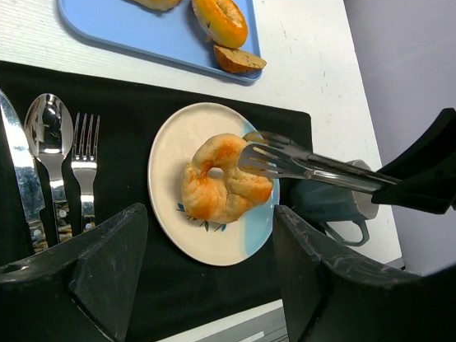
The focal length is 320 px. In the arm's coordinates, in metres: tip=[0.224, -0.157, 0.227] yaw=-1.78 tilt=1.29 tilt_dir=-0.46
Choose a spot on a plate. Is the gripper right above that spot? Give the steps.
Plate: pixel (214, 244)
Spot straight below the gripper: (76, 245)
Error right in the picture ≈ 0.160 m
Error up in the picture ≈ 0.012 m
Picture right, in the arm's axes = (cos(yaw), sin(yaw)) = (cos(-1.78), sin(-1.78)) = (-0.208, -0.978)
Picture up, in the arm's axes = (-sin(yaw), cos(yaw)) = (0.978, -0.208)
Move = error right × picture right + error up × picture up = 0.160 × (-0.208, -0.978) + 0.012 × (0.978, -0.208) = (-0.022, -0.159) m
New position = tip + move = (0.224, -0.157) + (-0.022, -0.159) = (0.202, -0.316) m
Length of the move = √((-0.022)² + (-0.159)²) = 0.161 m
Lined up (within 0.02 m)? 0.161 ≥ 0.02, so no
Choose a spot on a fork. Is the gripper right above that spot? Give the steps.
Fork: pixel (84, 157)
Spot straight below the gripper: (76, 245)
Error right in the picture ≈ -0.005 m (measured in the arm's xy plane; from this camera angle, the point appears right of the landing spot)
Error up in the picture ≈ 0.086 m
Picture right, in the arm's axes = (cos(yaw), sin(yaw)) = (cos(-1.78), sin(-1.78)) = (-0.208, -0.978)
Picture up, in the arm's axes = (-sin(yaw), cos(yaw)) = (0.978, -0.208)
Move = error right × picture right + error up × picture up = -0.005 × (-0.208, -0.978) + 0.086 × (0.978, -0.208) = (0.085, -0.013) m
New position = tip + move = (0.224, -0.157) + (0.085, -0.013) = (0.309, -0.170) m
Length of the move = √(0.085² + (-0.013)²) = 0.086 m
Lined up (within 0.02 m)? 0.086 ≥ 0.02, so no
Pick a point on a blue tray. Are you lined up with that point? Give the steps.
Blue tray: pixel (104, 17)
Spot straight below the gripper: (76, 245)
Error right in the picture ≈ -0.004 m
Error up in the picture ≈ 0.264 m
Picture right, in the arm's axes = (cos(yaw), sin(yaw)) = (cos(-1.78), sin(-1.78)) = (-0.208, -0.978)
Picture up, in the arm's axes = (-sin(yaw), cos(yaw)) = (0.978, -0.208)
Move = error right × picture right + error up × picture up = -0.004 × (-0.208, -0.978) + 0.264 × (0.978, -0.208) = (0.259, -0.051) m
New position = tip + move = (0.224, -0.157) + (0.259, -0.051) = (0.483, -0.208) m
Length of the move = √(0.259² + (-0.051)²) = 0.264 m
Lined up (within 0.02 m)? 0.264 ≥ 0.02, so no
